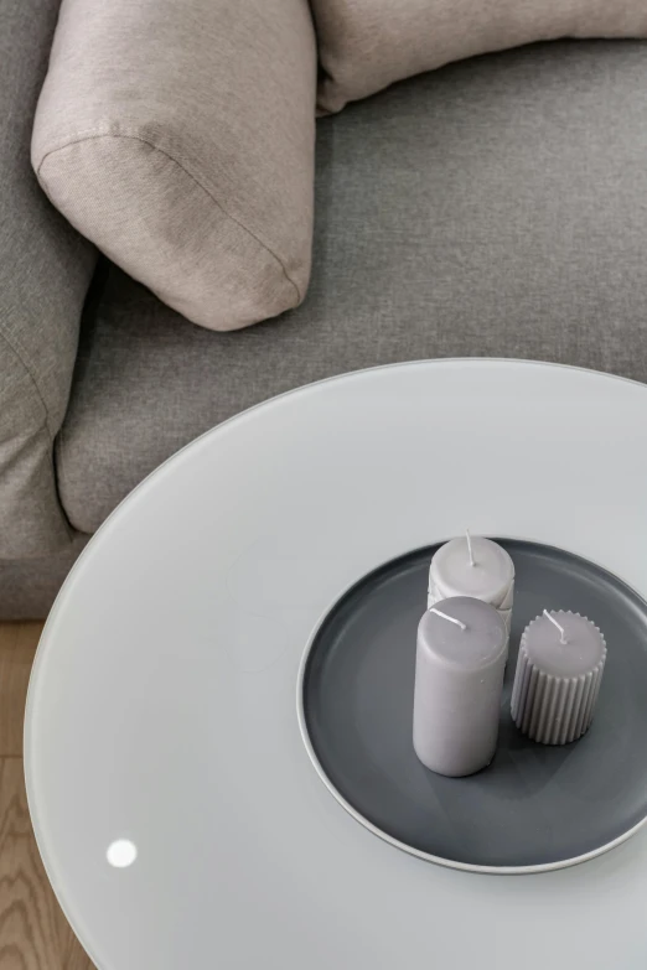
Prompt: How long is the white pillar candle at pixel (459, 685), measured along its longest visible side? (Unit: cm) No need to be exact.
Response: 13 centimeters.

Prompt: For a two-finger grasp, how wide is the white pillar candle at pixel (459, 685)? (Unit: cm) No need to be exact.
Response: 6 centimeters.

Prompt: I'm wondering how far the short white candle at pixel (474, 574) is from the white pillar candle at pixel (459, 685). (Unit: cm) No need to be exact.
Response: 11 centimeters.

